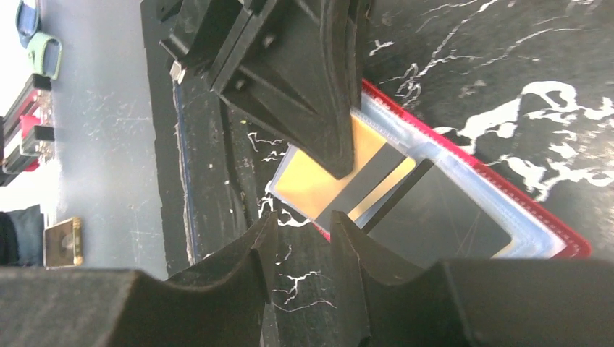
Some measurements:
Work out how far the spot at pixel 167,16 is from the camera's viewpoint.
It's 364 millimetres away.
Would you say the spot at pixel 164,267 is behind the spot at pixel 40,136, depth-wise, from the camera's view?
no
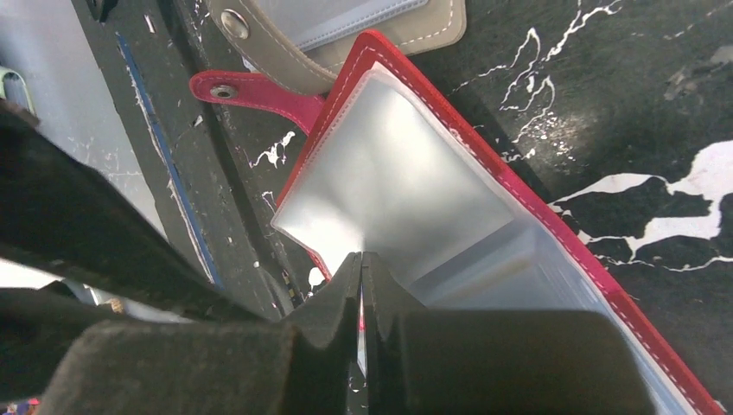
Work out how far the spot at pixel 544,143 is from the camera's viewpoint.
It's 101 millimetres away.
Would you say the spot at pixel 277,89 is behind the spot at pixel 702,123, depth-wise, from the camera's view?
yes
